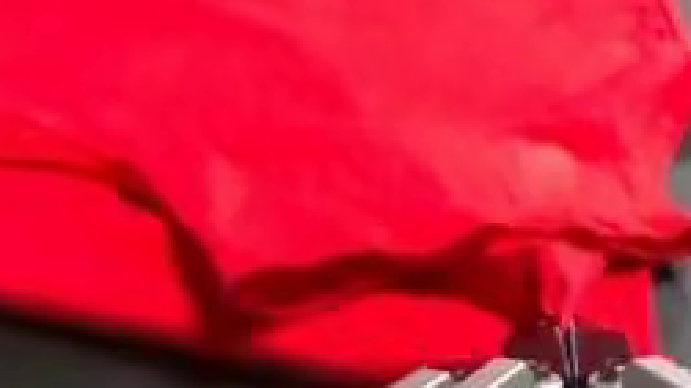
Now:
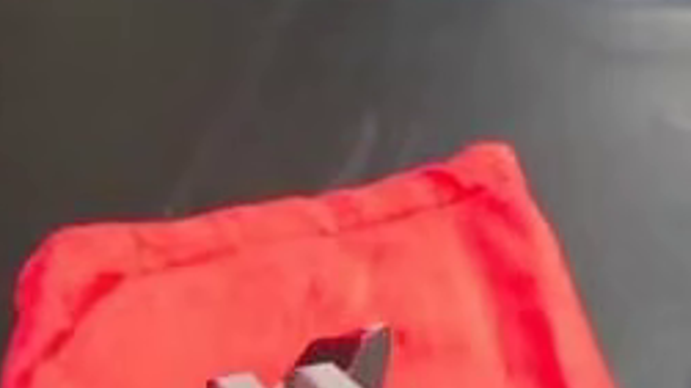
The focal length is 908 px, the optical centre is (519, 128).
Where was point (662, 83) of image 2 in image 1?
out of view
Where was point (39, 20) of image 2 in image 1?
out of view
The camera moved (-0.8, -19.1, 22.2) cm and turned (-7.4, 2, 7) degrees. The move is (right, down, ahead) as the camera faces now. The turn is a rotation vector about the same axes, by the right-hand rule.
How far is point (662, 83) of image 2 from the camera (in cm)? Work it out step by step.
Match in image 1: out of view, so can't triangulate
Depth by eye ≈ 32.0 cm
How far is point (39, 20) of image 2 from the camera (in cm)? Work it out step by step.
Match in image 1: out of view, so can't triangulate
Depth by eye ≈ 35.1 cm
